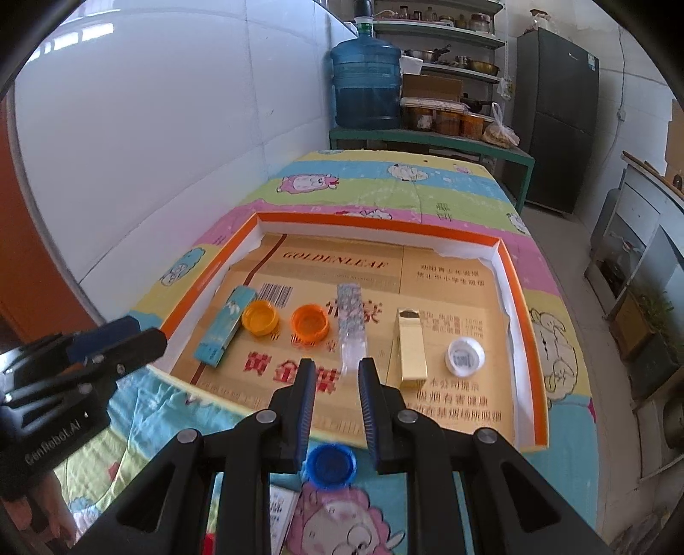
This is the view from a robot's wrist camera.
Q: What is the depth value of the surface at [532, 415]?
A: I'd say 132 mm.
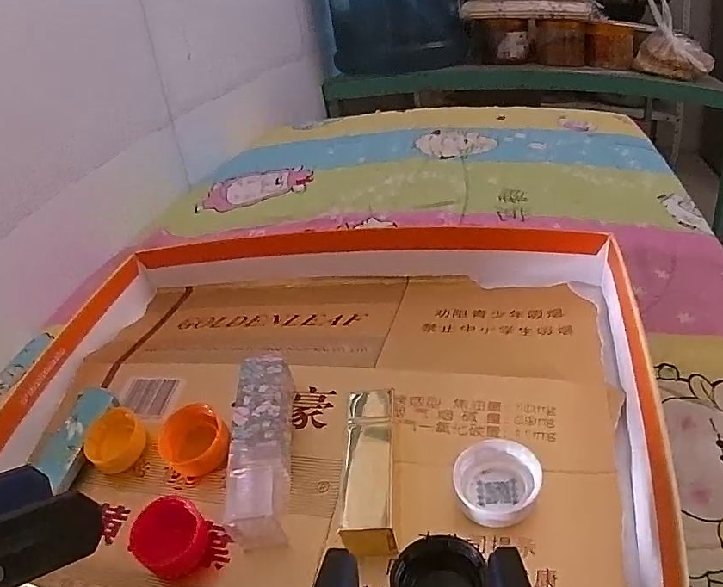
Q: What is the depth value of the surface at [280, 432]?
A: I'd say 192 mm.
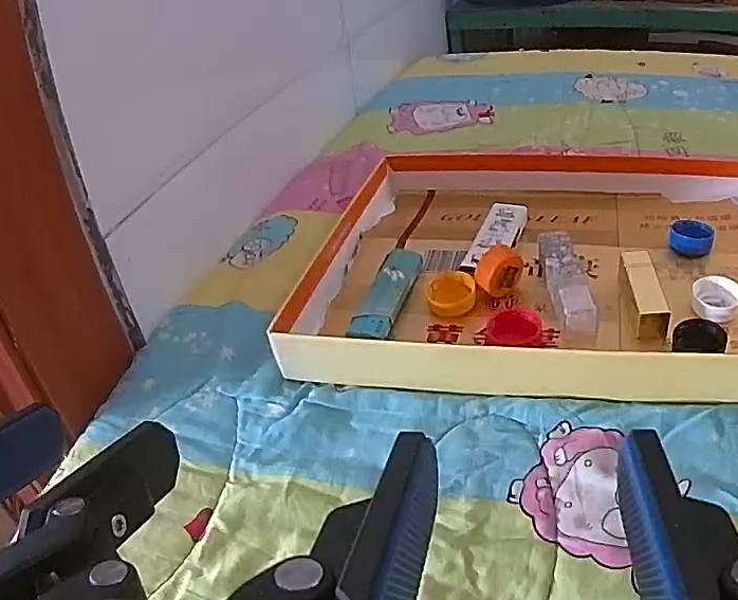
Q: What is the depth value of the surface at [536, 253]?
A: I'd say 414 mm.
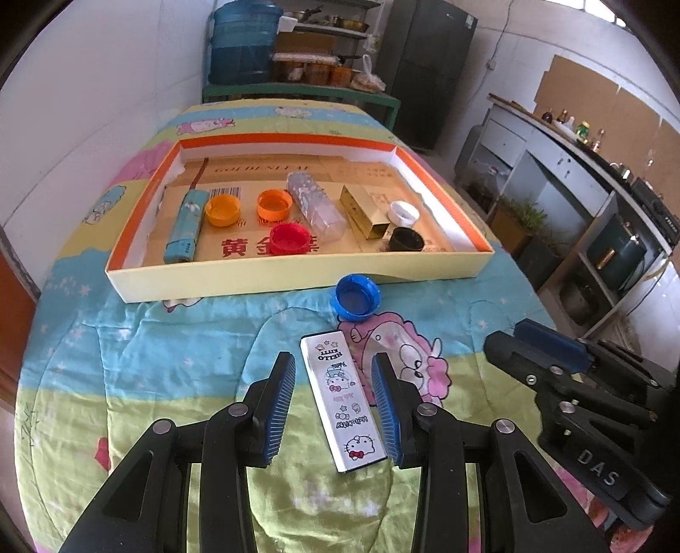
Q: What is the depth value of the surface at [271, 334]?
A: I'd say 153 mm.
